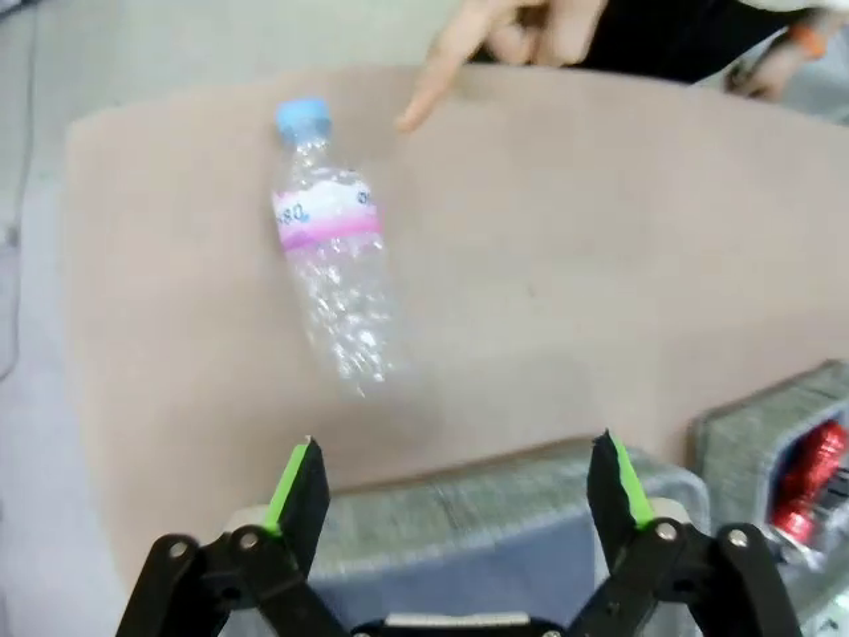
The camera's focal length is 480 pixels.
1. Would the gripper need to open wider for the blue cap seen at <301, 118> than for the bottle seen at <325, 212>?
No
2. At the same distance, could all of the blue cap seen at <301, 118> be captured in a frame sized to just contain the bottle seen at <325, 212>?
Yes
